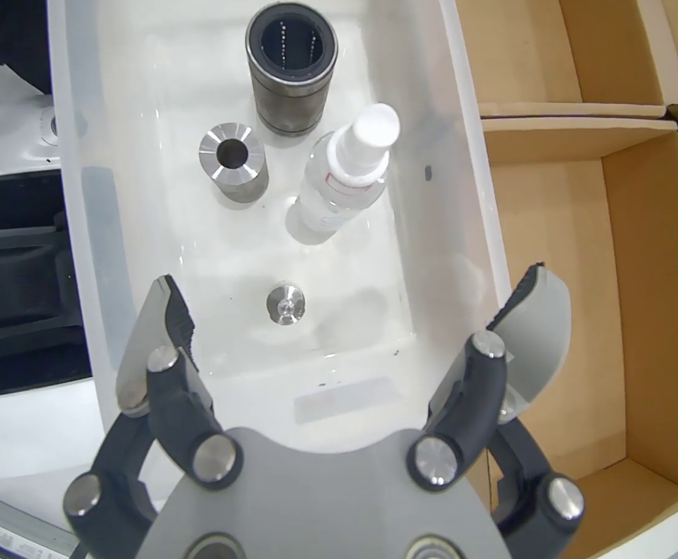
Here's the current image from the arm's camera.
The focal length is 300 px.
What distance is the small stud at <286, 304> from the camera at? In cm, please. 22.1 centimetres.
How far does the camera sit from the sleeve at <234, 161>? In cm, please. 17.8 centimetres.
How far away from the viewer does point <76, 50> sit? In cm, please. 11.9 centimetres.
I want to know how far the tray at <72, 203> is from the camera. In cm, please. 11.5 centimetres.
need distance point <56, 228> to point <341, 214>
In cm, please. 59.8 centimetres.
